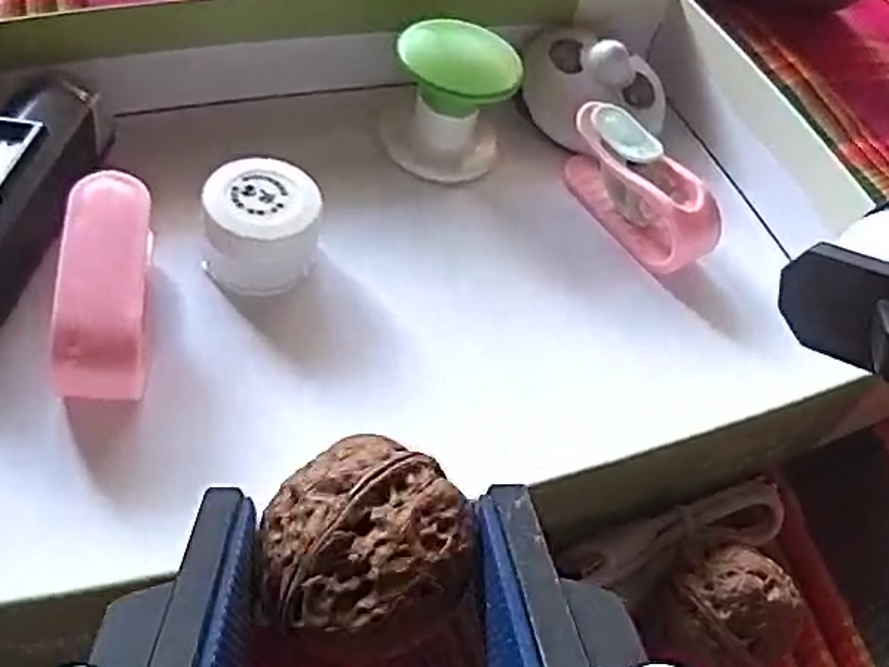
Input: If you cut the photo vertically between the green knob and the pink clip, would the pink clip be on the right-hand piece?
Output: yes
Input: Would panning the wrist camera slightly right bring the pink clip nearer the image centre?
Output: yes
